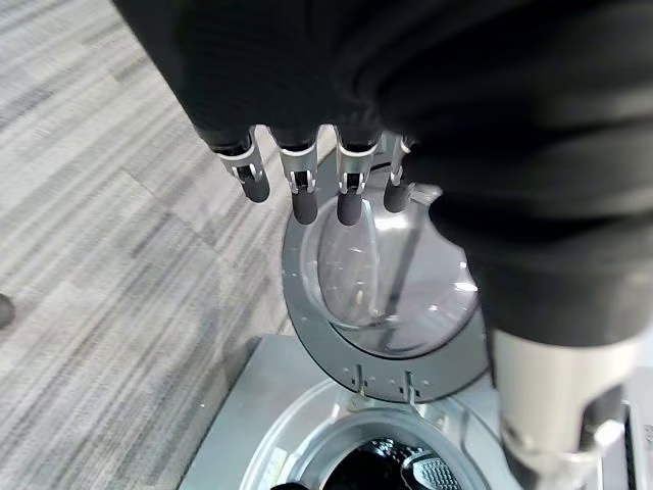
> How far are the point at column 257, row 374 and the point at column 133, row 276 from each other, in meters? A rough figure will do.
The distance of the point at column 257, row 374 from the point at column 133, row 276 is about 0.31 m.
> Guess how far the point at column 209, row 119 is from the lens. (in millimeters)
The point at column 209, row 119 has a depth from the camera of 84 mm.
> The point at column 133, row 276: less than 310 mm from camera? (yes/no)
No.
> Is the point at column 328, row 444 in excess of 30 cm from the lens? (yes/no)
Yes.
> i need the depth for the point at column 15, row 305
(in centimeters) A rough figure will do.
The point at column 15, row 305 appears at a camera distance of 46 cm.
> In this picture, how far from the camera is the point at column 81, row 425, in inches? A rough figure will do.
The point at column 81, row 425 is at a depth of 20 in.
